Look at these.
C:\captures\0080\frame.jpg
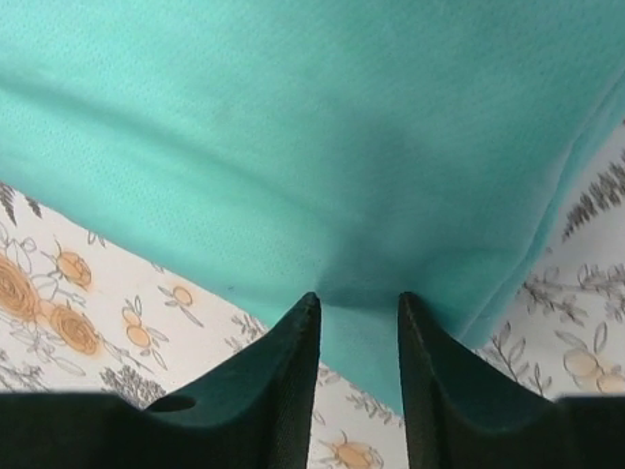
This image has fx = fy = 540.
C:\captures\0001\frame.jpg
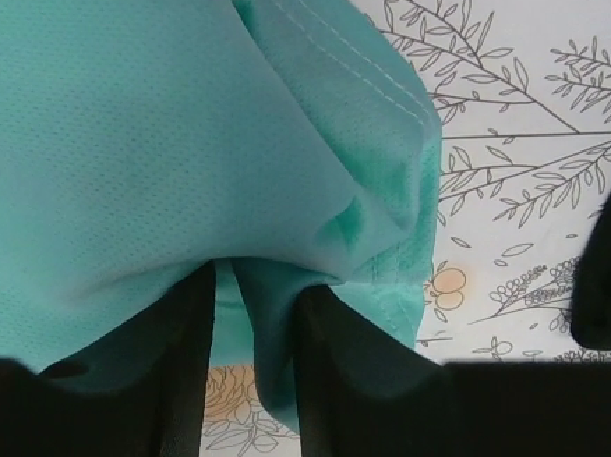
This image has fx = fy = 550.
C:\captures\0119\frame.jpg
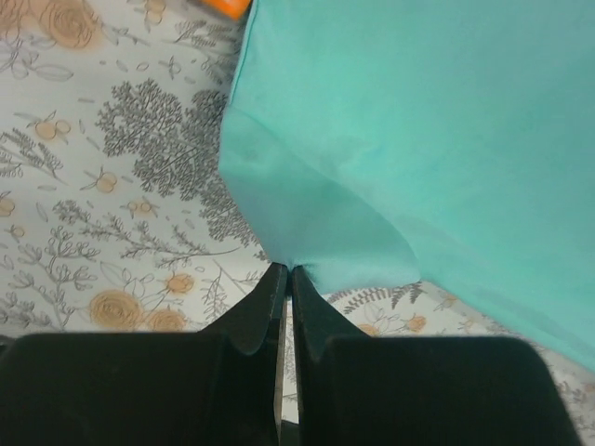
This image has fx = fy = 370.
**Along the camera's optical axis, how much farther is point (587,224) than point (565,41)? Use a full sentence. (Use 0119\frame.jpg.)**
Relative to point (565,41), point (587,224) is further back by 2.3 inches.

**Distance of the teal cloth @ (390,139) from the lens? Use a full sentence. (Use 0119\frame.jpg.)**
Measured from the camera, the teal cloth @ (390,139) is 10.6 inches away.

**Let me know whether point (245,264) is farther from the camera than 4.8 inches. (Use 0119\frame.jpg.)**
yes

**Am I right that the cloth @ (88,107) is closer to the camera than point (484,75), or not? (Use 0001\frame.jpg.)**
yes

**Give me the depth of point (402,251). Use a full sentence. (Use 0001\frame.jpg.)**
From the look of it, point (402,251) is 6.3 inches from the camera.

